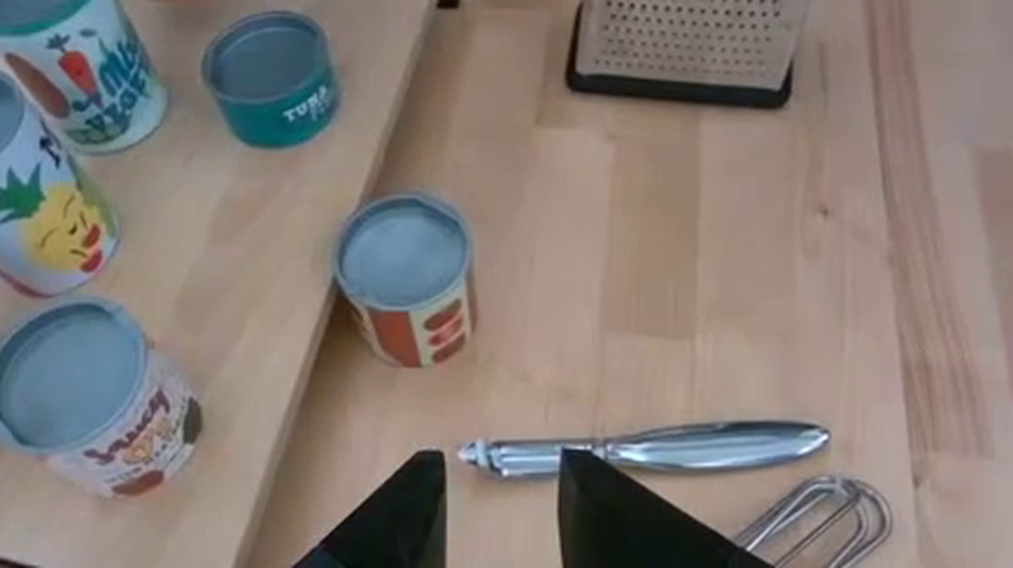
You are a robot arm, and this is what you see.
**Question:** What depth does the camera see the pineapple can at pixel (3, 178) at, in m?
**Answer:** 0.297 metres.

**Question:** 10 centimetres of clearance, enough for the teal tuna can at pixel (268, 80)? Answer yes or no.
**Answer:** Yes.

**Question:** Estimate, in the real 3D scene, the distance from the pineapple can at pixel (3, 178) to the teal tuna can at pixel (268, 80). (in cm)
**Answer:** 13.8 centimetres.

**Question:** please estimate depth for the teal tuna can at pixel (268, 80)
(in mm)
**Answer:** 379 millimetres.

